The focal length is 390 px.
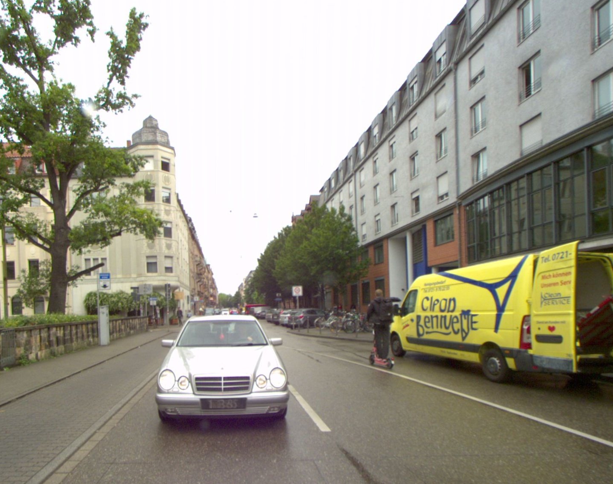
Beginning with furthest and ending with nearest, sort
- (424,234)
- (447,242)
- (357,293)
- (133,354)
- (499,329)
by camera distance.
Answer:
(357,293), (424,234), (447,242), (133,354), (499,329)

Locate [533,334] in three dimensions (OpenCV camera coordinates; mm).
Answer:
(3868, 1684, 7467)

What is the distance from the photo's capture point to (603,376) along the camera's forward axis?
24.6ft

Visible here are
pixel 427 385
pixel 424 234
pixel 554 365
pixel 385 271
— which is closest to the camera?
pixel 554 365

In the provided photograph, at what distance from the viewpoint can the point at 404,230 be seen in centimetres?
3335

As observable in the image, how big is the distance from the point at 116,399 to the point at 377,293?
33929mm

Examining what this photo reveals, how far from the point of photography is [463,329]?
9154 mm

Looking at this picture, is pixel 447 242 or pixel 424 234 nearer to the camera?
pixel 447 242

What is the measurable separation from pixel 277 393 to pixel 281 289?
57.4 metres

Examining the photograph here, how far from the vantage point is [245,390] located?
4.38 metres

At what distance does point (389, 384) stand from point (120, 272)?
35.5 m

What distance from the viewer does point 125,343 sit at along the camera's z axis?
1713 centimetres

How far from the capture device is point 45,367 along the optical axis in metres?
9.69

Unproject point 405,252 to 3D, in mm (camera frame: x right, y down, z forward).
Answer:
(8202, 1228, 36526)

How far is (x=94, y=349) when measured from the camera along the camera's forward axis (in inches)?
565

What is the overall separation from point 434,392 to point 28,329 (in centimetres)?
1126

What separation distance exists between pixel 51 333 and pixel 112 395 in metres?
6.34

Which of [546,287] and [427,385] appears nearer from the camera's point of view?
[546,287]

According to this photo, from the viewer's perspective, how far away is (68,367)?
989cm

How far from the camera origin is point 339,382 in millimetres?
8641

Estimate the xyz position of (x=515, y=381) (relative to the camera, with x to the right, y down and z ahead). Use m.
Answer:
(4.52, 3.14, 9.17)

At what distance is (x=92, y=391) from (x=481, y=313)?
8.25 m
